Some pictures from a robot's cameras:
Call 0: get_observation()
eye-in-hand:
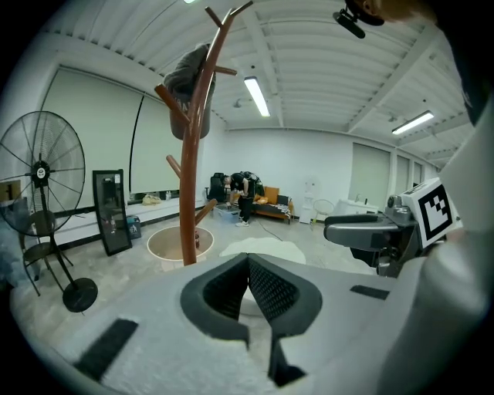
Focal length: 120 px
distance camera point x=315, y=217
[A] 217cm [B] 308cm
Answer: B
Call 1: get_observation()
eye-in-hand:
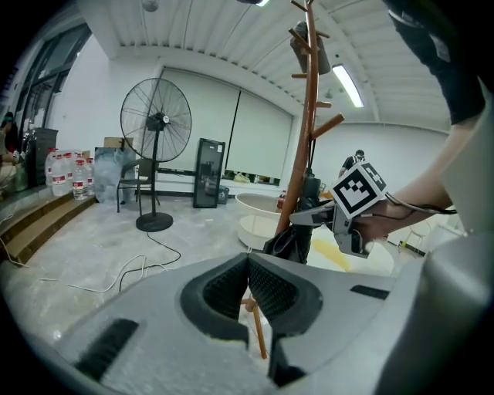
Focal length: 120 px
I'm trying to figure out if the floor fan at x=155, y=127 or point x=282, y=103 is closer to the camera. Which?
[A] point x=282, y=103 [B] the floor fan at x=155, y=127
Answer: B
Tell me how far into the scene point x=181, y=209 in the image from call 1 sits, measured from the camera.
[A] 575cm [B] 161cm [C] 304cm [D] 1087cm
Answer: B
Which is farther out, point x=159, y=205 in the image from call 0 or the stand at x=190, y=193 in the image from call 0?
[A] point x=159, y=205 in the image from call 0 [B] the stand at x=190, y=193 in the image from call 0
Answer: A
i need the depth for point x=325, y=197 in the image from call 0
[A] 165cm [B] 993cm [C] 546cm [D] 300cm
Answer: D
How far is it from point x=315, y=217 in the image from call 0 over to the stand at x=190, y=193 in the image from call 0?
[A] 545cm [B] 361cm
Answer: B
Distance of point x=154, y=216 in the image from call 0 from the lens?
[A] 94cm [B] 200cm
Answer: B
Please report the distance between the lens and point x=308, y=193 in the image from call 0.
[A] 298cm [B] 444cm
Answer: A
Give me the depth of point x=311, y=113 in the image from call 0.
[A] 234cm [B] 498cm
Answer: A
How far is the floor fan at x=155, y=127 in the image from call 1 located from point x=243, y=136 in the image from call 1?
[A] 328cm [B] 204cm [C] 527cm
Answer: B
